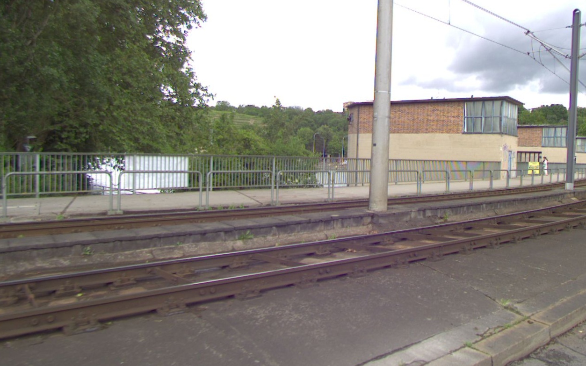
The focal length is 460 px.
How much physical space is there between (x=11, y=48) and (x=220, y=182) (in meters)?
8.88

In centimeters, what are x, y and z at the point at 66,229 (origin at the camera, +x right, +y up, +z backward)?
(-360, -71, -768)

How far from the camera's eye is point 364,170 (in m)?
38.1

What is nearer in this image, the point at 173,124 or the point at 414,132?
the point at 173,124

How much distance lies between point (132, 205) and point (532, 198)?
11.6 metres

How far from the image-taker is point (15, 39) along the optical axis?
17.7 metres

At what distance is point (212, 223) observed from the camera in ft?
25.1

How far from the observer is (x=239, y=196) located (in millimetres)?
14259

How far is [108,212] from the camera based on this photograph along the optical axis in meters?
10.8

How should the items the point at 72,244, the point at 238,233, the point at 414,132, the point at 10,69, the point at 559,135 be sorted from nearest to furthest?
the point at 72,244, the point at 238,233, the point at 10,69, the point at 414,132, the point at 559,135

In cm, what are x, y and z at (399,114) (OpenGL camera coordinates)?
(839, 513, -3579)

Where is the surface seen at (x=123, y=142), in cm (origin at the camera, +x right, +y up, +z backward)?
(-843, 197, -2361)

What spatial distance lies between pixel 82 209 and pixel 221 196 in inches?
163

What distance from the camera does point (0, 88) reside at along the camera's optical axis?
16.6 meters

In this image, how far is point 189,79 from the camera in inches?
1234

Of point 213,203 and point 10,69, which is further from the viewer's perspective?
point 10,69

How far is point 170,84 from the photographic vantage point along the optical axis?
3054 centimetres

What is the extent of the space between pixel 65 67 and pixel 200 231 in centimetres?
1451

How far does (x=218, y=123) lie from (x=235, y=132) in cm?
73

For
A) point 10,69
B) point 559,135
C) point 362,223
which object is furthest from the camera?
point 559,135

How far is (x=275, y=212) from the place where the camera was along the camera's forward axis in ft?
32.2

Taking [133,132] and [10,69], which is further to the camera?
[133,132]

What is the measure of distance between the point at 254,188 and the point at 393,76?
803 centimetres
